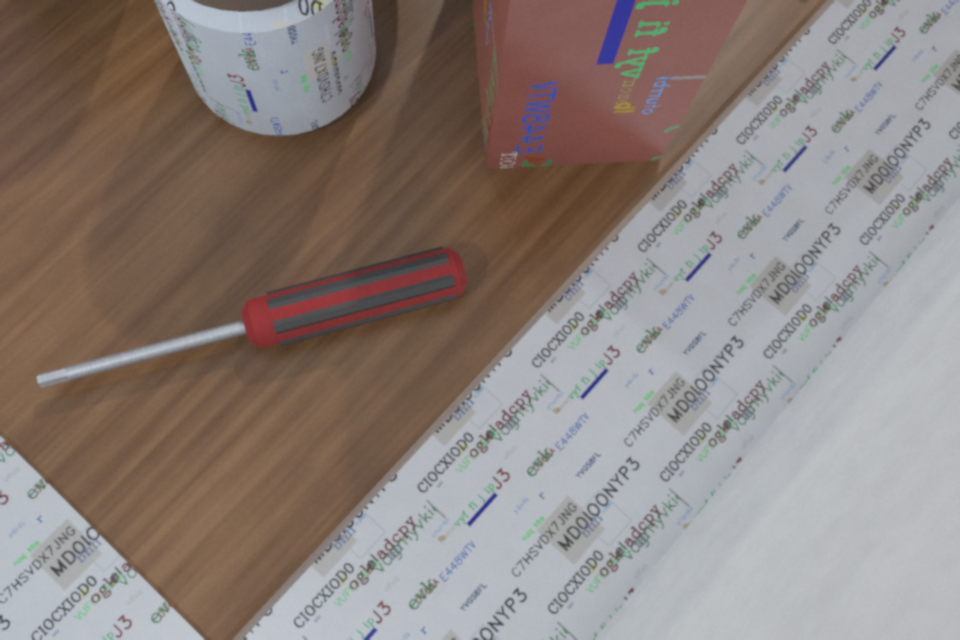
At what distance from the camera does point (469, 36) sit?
399 millimetres

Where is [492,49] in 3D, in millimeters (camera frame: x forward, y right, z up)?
(331, 4, 90)

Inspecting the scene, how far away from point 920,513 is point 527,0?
0.425 meters

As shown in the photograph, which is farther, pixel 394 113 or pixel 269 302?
pixel 394 113

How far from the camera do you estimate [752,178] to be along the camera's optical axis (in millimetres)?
1304

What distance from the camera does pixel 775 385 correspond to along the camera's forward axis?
4.044ft

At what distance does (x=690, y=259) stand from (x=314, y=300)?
3.215 ft

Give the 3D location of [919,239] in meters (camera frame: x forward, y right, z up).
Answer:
(1.294, 0.569, 0.104)

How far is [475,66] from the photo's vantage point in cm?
39.6

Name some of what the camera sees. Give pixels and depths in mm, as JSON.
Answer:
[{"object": "screwdriver", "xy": [311, 309], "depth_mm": 348}]

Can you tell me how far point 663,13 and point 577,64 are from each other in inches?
1.35

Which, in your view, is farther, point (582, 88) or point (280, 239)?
point (280, 239)

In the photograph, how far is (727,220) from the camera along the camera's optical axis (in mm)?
1287

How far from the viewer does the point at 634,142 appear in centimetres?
37.1

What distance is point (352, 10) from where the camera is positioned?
12.98 inches

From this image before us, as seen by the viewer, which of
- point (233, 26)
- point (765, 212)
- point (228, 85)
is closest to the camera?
point (233, 26)

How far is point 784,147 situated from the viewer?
4.324 feet

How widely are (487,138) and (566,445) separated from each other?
2.833ft
